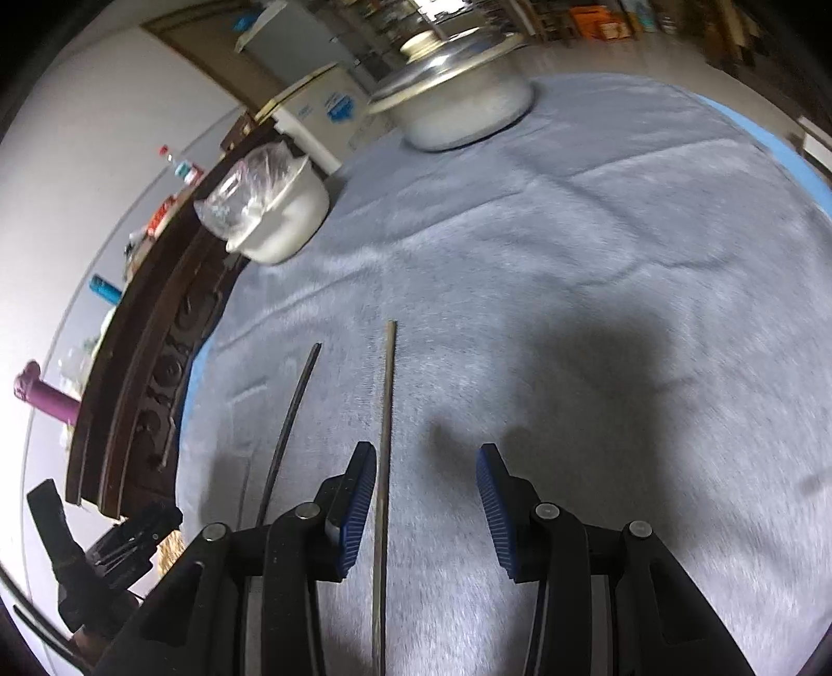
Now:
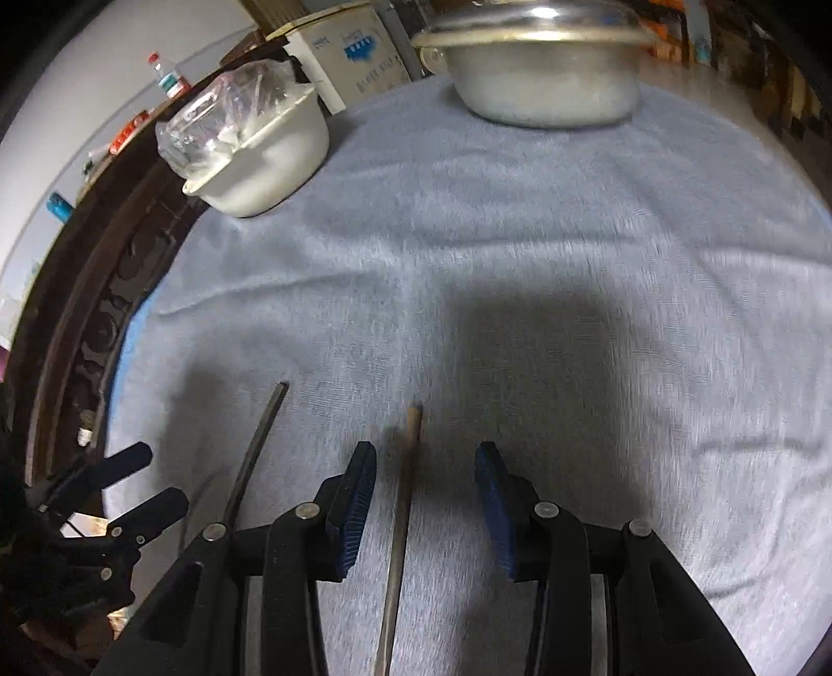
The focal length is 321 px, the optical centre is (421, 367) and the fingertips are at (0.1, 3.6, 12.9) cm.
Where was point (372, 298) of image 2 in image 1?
[367, 280]
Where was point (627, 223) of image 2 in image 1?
[516, 183]
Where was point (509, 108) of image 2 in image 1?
[438, 140]
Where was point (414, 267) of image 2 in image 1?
[388, 254]
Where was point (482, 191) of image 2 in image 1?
[426, 200]
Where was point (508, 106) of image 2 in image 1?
[437, 139]
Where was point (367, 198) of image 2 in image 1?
[359, 227]
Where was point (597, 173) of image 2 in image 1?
[499, 162]
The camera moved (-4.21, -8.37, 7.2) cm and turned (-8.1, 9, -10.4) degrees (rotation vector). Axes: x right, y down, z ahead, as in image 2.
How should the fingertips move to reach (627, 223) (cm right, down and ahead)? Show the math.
Match in image 1: (516, 183)
Lens distortion: too large to triangulate
Estimated depth ≈ 13.3 cm
Right of the camera ≈ 11.1 cm
Down from the camera ≈ -7.7 cm
From the fingertips = (right, down, depth) - fingertips = (11.1, -7.7, 13.3) - (0.1, 3.6, 12.9) = (11.0, -11.3, 0.4) cm
Is that point where the fingertips would close? no
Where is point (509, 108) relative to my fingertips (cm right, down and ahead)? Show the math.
Match in image 1: (438, 140)
Lens distortion: too large to triangulate
Estimated depth ≈ 18.4 cm
Right of the camera ≈ 7.0 cm
Down from the camera ≈ -20.4 cm
From the fingertips = (right, down, depth) - fingertips = (7.0, -20.4, 18.4) - (0.1, 3.6, 12.9) = (6.9, -24.0, 5.5) cm
Is that point where the fingertips would close? no
